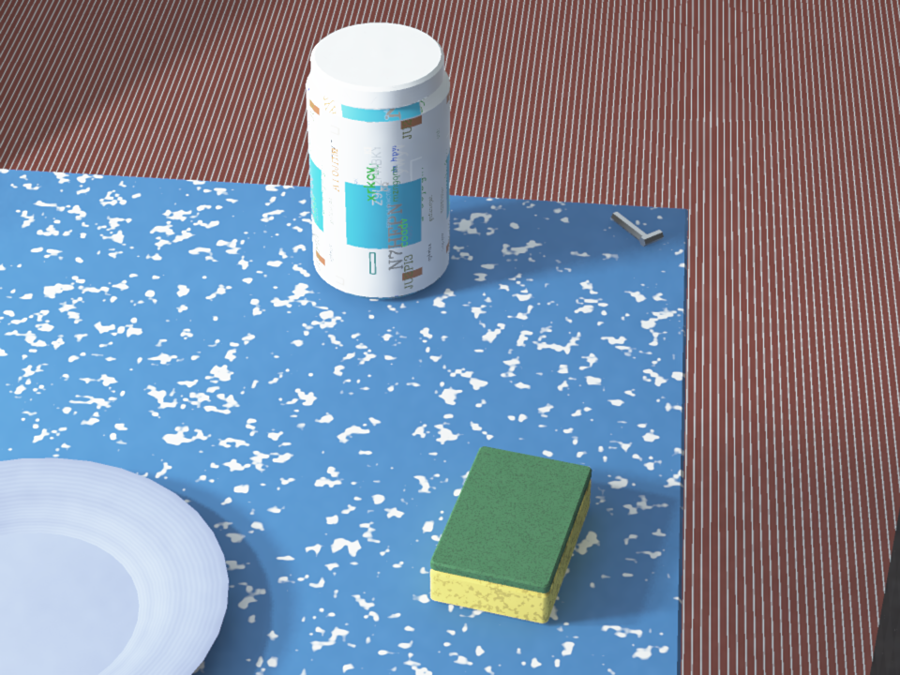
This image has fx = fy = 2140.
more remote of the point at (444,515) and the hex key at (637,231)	hex key at (637,231)
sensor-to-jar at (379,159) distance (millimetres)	1234
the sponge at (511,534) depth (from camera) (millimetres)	1096
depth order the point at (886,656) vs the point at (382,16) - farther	point at (382,16)
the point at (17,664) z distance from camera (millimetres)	1056
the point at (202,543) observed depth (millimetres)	1109
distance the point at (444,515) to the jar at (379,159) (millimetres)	219
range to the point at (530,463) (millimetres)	1140
